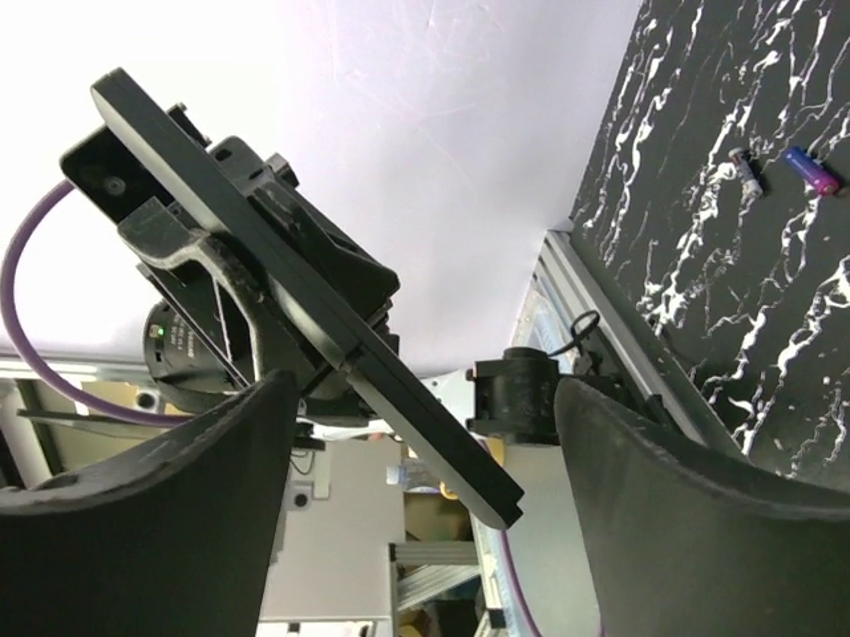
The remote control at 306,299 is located 45 mm from the end effector's fingertips.
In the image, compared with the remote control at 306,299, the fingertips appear lower.
